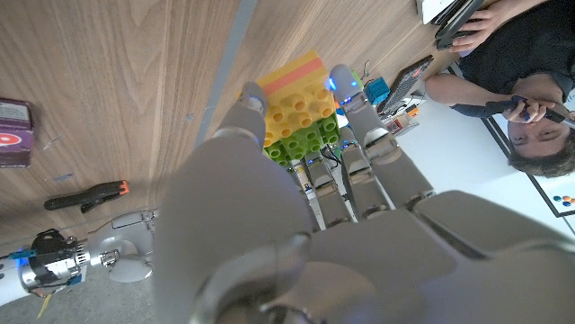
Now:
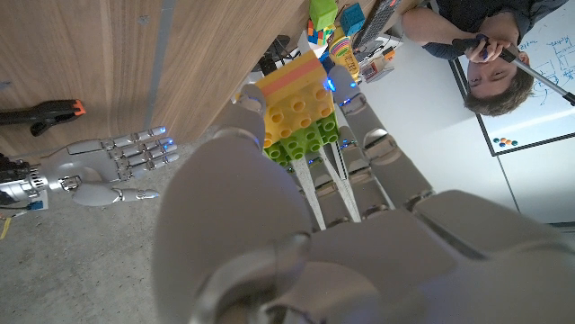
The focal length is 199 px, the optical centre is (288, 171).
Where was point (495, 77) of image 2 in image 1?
[545, 137]
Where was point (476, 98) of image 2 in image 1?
[523, 157]
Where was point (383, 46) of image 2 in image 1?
[405, 105]
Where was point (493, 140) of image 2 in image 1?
[554, 199]
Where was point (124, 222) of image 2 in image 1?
[147, 289]
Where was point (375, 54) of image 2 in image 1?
[399, 112]
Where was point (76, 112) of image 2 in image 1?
[121, 192]
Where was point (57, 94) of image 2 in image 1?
[109, 178]
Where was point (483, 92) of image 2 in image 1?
[532, 151]
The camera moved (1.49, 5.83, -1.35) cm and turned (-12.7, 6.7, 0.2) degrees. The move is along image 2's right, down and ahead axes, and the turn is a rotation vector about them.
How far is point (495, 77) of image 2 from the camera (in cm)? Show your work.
Same point in image 1: (545, 137)
Lens distortion: small, but non-square pixels can throw off triangulation
Estimated depth ≈ 81.5 cm
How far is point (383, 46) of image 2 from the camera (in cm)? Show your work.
Same point in image 1: (405, 105)
Lens distortion: small, but non-square pixels can throw off triangulation
Estimated depth ≈ 153.6 cm
